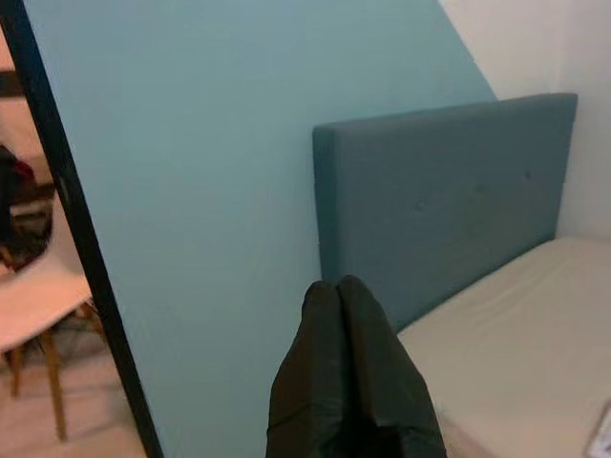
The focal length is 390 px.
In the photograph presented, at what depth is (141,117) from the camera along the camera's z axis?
61.0 centimetres

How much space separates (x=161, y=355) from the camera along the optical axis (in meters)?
0.753

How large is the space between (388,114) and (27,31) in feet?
2.130

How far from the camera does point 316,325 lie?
0.080 m

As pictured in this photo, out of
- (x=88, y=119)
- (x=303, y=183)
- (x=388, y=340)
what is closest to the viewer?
(x=388, y=340)

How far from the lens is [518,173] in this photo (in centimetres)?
103.5

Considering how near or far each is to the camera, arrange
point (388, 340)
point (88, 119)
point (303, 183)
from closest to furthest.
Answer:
1. point (388, 340)
2. point (88, 119)
3. point (303, 183)

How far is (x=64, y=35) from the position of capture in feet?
1.743

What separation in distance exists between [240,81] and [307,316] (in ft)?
2.164

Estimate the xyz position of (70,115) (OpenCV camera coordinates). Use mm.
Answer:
(-349, -168, 562)

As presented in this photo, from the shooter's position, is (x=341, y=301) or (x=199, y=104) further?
(x=199, y=104)

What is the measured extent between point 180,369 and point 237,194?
375 mm

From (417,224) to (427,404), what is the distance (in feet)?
2.749

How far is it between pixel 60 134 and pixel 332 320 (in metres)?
0.628

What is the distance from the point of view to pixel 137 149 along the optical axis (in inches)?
24.41

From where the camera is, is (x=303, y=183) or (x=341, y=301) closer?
(x=341, y=301)

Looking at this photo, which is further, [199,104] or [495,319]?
[495,319]

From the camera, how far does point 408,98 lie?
34.62 inches

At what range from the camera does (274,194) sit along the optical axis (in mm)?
776

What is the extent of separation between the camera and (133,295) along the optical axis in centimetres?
69.0

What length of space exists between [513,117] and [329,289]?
1.038 metres

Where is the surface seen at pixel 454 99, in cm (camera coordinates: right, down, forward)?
(35.8, -32.3, 95.1)

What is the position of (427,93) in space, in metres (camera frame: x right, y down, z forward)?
(0.275, -0.320, 0.903)
